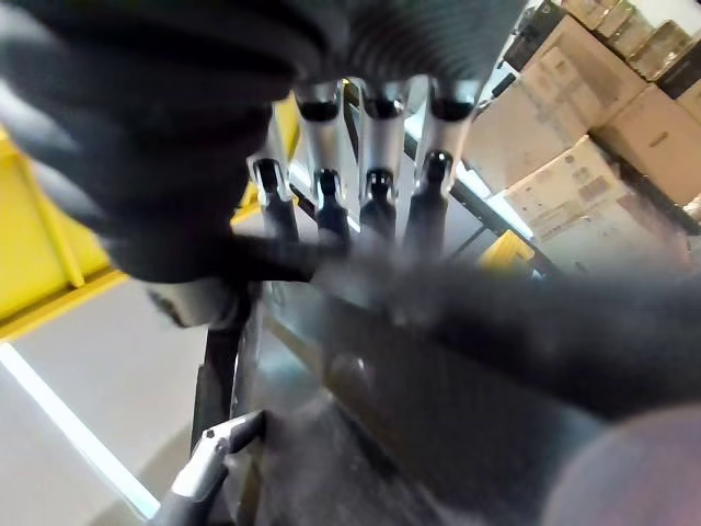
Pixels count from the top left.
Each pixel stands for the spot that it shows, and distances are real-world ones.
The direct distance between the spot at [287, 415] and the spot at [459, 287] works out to 11 cm.
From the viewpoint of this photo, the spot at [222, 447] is 14 cm away.
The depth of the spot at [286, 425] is 15 cm.
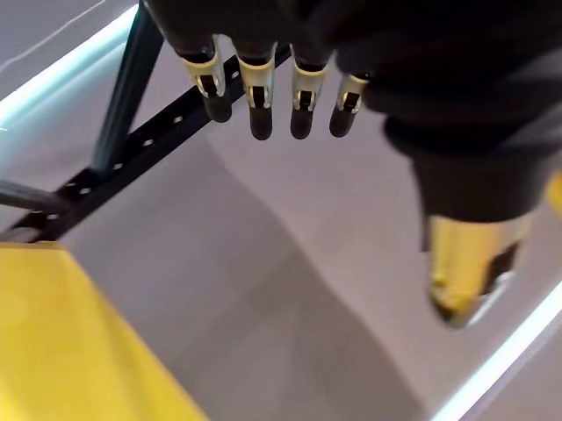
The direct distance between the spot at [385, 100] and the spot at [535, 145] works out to 5 cm.
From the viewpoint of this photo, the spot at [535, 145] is 9 cm away.
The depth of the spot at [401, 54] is 7 cm.
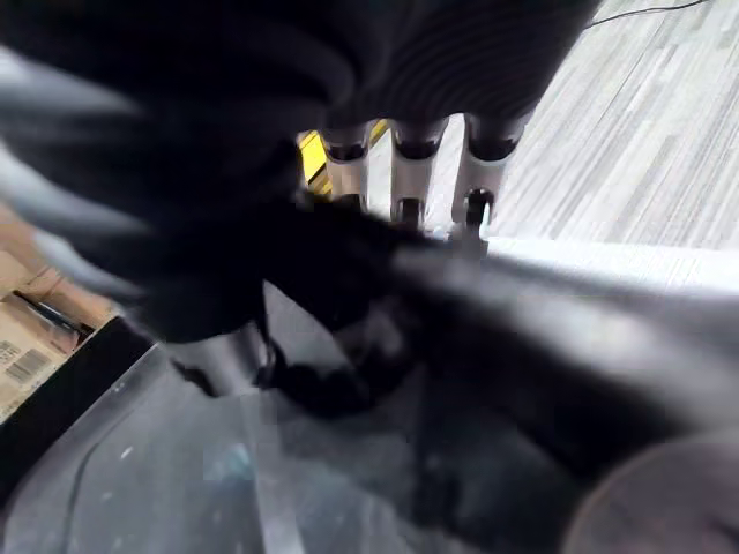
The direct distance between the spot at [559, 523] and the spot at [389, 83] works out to 10 cm.
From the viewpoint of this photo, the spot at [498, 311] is 12 cm away.
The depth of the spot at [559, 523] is 8 cm.
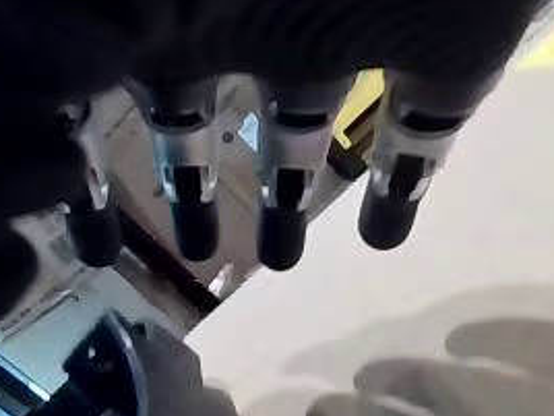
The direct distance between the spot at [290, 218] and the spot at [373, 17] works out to 9 cm.
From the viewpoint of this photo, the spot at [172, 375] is 13 cm away.
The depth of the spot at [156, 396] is 11 cm.
